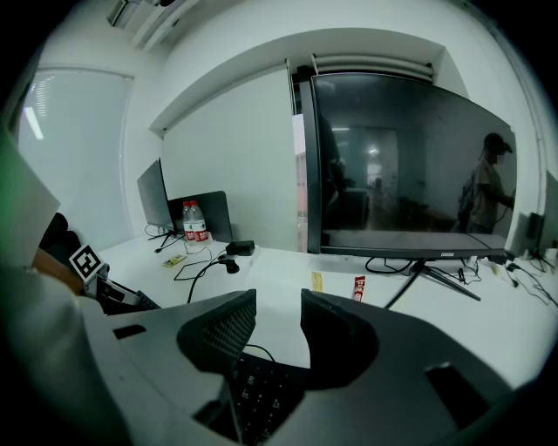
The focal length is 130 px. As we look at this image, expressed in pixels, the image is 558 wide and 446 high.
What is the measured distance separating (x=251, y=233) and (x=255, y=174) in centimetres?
34.2

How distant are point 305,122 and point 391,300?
0.792 m

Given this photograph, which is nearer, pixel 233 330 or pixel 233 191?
pixel 233 330

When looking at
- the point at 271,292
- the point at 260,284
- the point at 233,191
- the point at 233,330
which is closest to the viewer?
the point at 233,330

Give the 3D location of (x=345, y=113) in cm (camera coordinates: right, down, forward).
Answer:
(11.6, -19.5, 17.4)

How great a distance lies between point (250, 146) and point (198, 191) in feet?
1.700

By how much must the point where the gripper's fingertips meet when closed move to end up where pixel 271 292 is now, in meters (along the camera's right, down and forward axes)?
(-0.011, 0.108, 0.189)

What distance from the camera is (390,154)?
0.170 meters

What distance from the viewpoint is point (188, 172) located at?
847 millimetres

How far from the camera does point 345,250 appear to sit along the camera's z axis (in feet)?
0.821

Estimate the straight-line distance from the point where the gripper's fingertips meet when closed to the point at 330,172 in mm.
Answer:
211

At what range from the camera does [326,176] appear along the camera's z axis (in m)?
0.224

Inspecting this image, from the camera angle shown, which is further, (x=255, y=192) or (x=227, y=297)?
(x=255, y=192)

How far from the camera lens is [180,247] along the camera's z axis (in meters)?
0.575

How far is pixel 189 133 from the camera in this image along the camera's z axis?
0.756m

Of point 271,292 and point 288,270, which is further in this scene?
point 288,270

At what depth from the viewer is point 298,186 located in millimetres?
624

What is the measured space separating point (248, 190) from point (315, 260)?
51.2 centimetres

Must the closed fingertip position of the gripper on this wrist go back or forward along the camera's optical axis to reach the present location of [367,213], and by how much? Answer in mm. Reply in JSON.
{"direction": "forward", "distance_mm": 110}

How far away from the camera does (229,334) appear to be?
62 mm

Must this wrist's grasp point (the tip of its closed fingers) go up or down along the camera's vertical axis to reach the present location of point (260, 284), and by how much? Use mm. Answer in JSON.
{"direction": "down", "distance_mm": 101}

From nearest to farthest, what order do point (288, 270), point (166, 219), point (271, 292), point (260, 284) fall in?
point (271, 292), point (260, 284), point (288, 270), point (166, 219)

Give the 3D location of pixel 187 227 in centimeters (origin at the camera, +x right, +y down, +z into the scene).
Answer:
(-43.7, 1.1, 55.9)

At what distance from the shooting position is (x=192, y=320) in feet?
0.150

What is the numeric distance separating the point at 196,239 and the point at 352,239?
2.028 feet

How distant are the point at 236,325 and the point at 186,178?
1.150m

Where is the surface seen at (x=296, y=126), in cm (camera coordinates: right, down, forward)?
(8.8, -48.5, 55.4)
